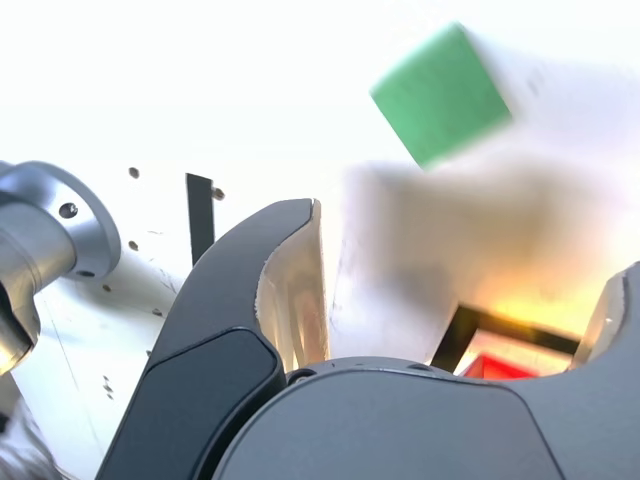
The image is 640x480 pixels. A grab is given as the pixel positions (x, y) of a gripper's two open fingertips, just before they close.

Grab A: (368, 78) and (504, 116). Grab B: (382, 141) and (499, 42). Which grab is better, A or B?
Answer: B

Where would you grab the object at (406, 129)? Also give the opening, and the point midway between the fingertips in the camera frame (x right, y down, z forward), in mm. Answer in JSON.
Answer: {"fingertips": [[379, 142], [509, 53]], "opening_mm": 71, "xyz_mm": [59, -68, 189]}

